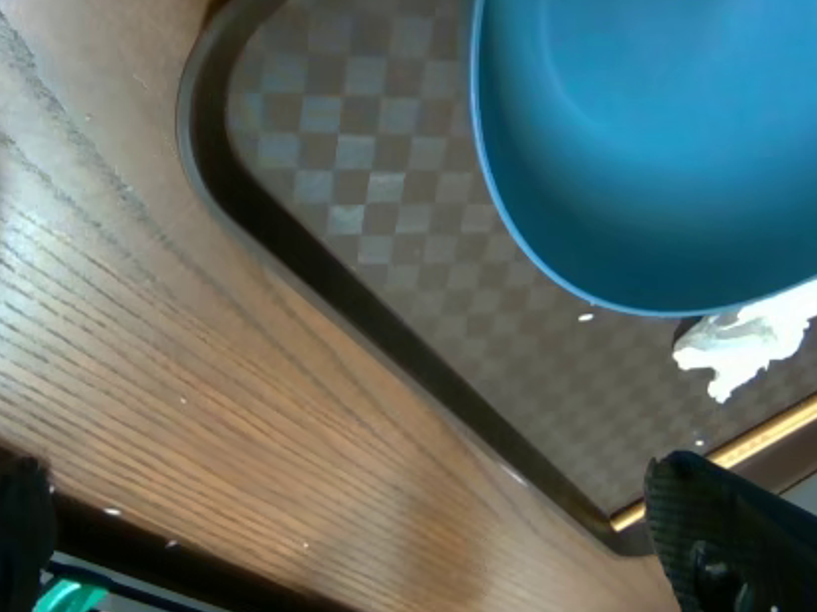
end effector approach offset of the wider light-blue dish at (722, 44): 6.2 inches
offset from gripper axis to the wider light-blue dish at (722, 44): 5.0 inches right / 1.7 inches up
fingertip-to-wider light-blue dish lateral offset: 5.0 inches right
